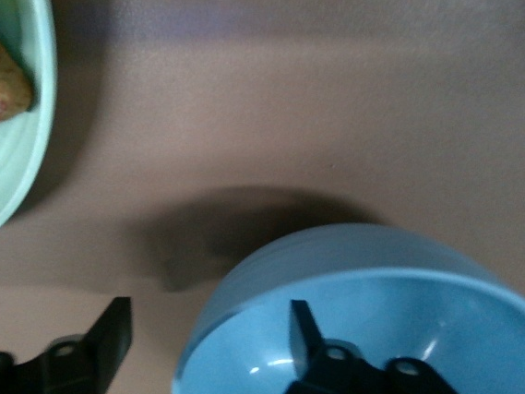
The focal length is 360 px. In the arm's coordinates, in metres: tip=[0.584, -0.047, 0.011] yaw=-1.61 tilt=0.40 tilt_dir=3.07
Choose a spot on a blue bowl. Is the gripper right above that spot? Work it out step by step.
Blue bowl: at (376, 305)
Where the gripper would land: (210, 325)
Gap right in the picture ≈ 0.078 m
Gap up in the picture ≈ 0.003 m
Picture right, in the arm's axes = (cos(yaw), sin(yaw)) = (cos(-1.61), sin(-1.61)) = (-0.039, -0.999)
Picture up, in the arm's axes = (-sin(yaw), cos(yaw)) = (0.999, -0.039)
Move = gap right × picture right + gap up × picture up = 0.078 × (-0.039, -0.999) + 0.003 × (0.999, -0.039) = (0.000, -0.078) m
Target = tip + move = (0.584, -0.047) + (0.000, -0.078) = (0.584, -0.125) m
Distance to move = √(0.000² + (-0.078)²) = 0.078 m
Lined up (within 0.02 m)? 0.078 ≥ 0.02, so no
